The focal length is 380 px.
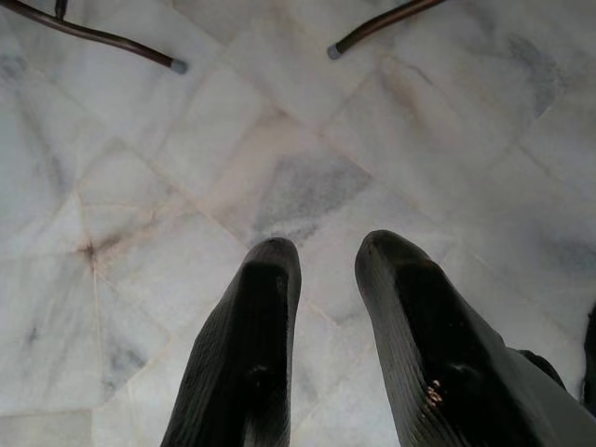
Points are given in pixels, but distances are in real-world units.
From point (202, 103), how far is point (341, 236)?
1.359 feet

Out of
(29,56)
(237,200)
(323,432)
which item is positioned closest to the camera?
(323,432)

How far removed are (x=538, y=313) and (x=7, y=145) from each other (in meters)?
1.167

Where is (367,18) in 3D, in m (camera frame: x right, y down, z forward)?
(0.134, -0.421, 0.765)

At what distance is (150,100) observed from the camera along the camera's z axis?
2.735ft

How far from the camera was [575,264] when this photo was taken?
620mm

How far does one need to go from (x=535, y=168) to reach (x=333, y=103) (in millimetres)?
379

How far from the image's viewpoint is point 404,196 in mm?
685

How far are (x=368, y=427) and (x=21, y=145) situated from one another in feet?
3.172

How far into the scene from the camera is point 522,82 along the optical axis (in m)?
0.684

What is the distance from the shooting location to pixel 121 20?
2.860 ft

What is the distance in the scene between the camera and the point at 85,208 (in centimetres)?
82.8

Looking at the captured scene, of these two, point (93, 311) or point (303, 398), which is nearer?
point (303, 398)

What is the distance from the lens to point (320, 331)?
0.684m

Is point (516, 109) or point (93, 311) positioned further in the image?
point (93, 311)

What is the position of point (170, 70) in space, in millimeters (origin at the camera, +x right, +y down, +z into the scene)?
(-291, -343, 836)

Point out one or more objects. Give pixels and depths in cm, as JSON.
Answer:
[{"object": "floor", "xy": [279, 167], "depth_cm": 74.1}]

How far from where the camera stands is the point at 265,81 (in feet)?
2.570
